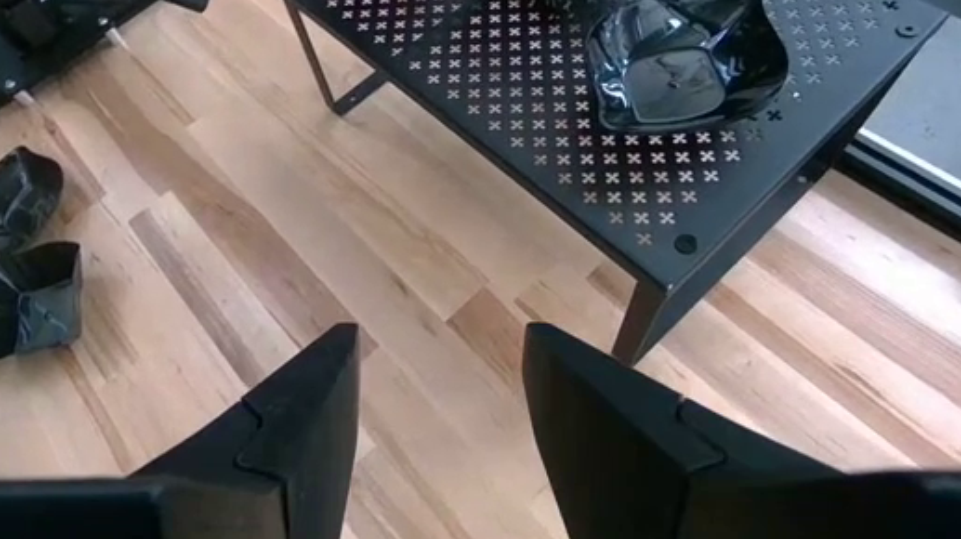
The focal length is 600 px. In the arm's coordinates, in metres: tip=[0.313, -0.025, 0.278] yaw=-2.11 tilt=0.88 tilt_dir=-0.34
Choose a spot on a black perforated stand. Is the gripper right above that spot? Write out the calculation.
Black perforated stand: at (671, 197)
Going straight down, the gripper lands at: (523, 500)
Offset right in the image ≈ 0.087 m
Offset up in the image ≈ 0.118 m
Image right, in the arm's axes = (cos(yaw), sin(yaw)) = (cos(-2.11), sin(-2.11)) = (-0.513, -0.858)
Image up, in the arm's axes = (-sin(yaw), cos(yaw)) = (0.858, -0.513)
Move = offset right · image right + offset up · image up = 0.087 · (-0.513, -0.858) + 0.118 · (0.858, -0.513) = (0.057, -0.135) m
Goal = tip + move = (0.313, -0.025) + (0.057, -0.135) = (0.370, -0.160) m
Length of the move = √(0.057² + (-0.135)²) = 0.147 m
Lined up (within 0.02 m)? 0.147 ≥ 0.02, so no
